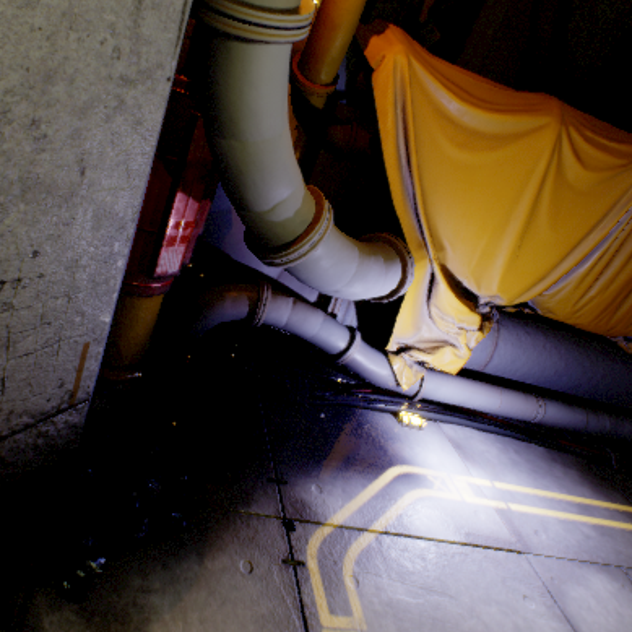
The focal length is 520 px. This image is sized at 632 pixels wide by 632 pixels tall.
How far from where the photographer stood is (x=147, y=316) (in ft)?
9.97

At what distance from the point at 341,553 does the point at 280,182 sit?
1.81 metres

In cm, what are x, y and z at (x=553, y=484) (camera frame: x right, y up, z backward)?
(173, -123, -404)

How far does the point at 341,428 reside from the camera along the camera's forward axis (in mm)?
3605

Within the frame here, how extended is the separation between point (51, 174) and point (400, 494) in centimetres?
261

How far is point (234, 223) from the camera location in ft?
12.0

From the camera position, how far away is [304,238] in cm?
250

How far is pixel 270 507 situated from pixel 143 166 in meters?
1.79

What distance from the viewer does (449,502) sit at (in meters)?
3.33

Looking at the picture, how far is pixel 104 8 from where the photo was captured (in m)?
1.41

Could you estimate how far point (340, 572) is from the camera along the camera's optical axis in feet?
8.24

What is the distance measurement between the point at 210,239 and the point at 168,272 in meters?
0.84

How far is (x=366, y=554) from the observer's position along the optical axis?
2675 millimetres

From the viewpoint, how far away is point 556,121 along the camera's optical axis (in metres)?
3.82

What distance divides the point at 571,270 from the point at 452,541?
2727 millimetres

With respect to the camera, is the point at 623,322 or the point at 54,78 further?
the point at 623,322

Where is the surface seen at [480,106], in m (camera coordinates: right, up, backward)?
(1.11, 1.45, -3.61)

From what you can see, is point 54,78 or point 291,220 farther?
point 291,220

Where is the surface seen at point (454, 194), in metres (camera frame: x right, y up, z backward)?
(0.98, 0.89, -3.81)

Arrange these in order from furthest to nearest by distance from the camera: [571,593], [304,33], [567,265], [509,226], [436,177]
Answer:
[567,265] > [509,226] > [436,177] > [571,593] > [304,33]

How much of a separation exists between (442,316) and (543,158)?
1.36m

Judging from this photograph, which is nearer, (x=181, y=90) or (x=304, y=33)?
(x=304, y=33)

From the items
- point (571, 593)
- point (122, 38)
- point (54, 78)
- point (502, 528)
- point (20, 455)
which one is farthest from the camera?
point (502, 528)
